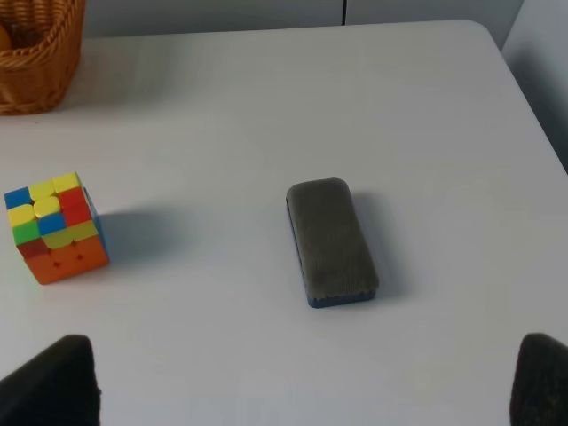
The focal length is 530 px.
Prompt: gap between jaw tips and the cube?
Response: 32.7cm

